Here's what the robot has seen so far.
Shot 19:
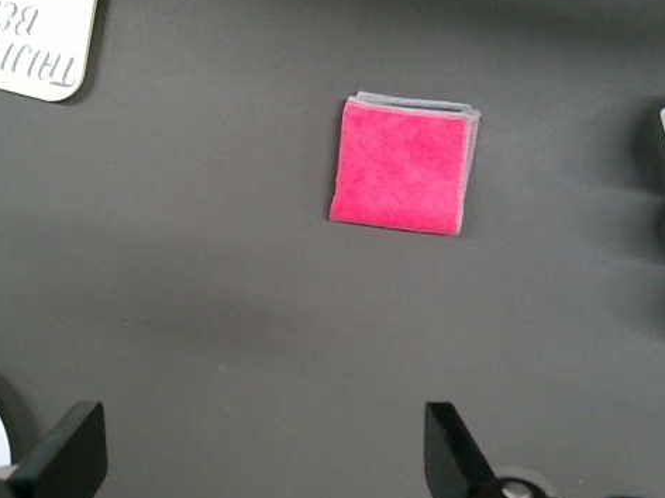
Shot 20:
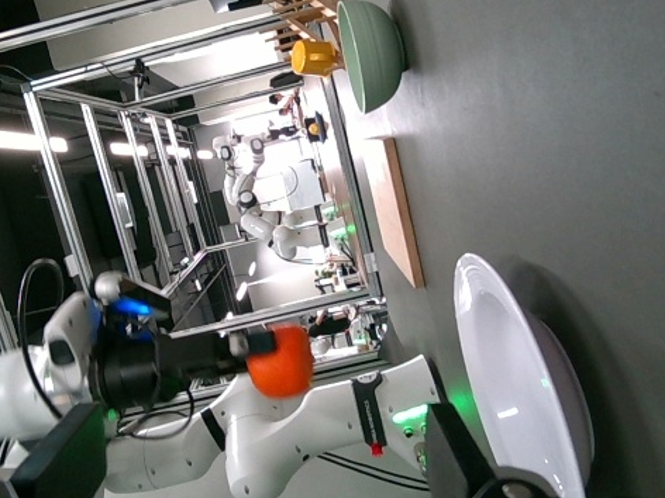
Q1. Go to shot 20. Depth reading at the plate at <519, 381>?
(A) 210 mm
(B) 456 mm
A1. (B) 456 mm

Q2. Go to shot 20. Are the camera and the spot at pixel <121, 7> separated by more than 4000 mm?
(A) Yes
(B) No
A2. (B) No

